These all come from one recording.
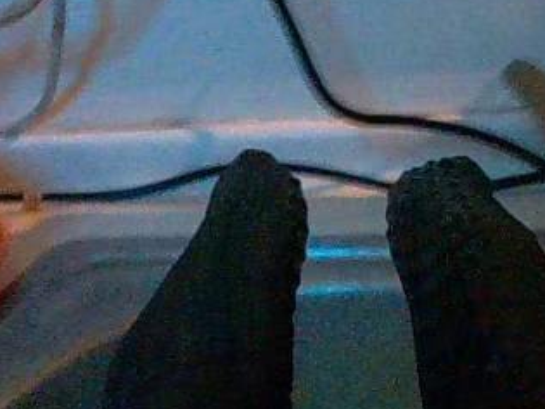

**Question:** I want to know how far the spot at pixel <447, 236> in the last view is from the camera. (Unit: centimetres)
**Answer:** 8.3 cm

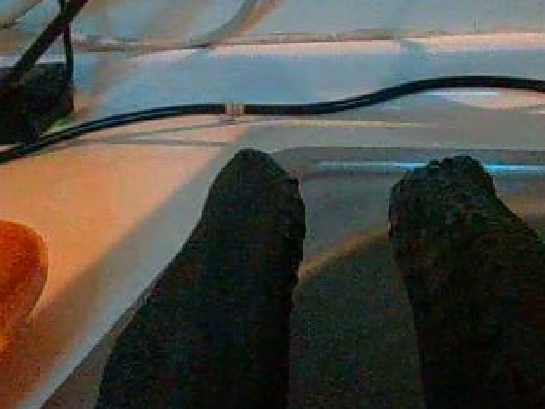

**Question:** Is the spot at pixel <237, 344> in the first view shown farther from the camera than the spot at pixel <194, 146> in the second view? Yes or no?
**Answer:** No

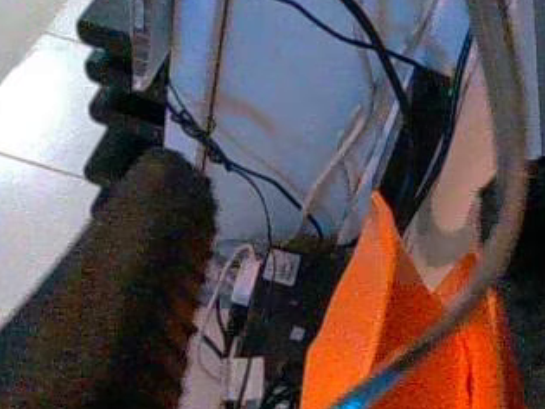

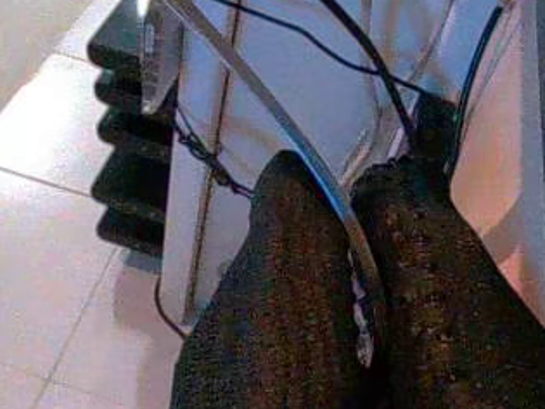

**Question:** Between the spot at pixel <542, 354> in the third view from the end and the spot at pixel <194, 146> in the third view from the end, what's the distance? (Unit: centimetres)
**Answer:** 28.9 cm

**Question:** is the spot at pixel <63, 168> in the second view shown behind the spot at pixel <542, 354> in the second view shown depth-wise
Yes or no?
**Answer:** Yes

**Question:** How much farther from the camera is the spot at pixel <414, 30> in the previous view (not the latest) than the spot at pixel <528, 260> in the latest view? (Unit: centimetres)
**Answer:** 20.1 cm

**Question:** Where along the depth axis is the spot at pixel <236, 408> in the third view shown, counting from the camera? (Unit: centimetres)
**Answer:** 75.3 cm

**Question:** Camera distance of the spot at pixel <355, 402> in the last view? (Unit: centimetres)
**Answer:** 6.4 cm

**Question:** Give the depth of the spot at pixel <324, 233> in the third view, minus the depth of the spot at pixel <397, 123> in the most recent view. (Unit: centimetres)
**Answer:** 16.5 cm

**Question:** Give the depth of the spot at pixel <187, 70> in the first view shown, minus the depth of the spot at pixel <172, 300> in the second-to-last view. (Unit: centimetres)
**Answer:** 28.5 cm

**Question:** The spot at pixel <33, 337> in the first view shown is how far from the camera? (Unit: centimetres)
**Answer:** 27.5 cm

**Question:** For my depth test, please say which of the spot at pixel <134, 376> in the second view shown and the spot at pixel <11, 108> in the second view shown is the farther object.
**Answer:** The spot at pixel <11, 108> in the second view shown

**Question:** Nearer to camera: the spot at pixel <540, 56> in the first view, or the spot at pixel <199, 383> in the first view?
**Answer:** The spot at pixel <199, 383> in the first view

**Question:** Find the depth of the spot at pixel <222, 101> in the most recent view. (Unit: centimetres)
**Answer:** 62.0 cm

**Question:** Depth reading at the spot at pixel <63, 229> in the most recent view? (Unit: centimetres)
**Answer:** 101.4 cm

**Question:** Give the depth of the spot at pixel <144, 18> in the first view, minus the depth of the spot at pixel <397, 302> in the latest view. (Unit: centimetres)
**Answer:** 28.1 cm

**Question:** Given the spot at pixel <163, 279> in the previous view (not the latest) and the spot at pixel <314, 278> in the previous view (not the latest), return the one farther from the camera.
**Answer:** The spot at pixel <314, 278> in the previous view (not the latest)

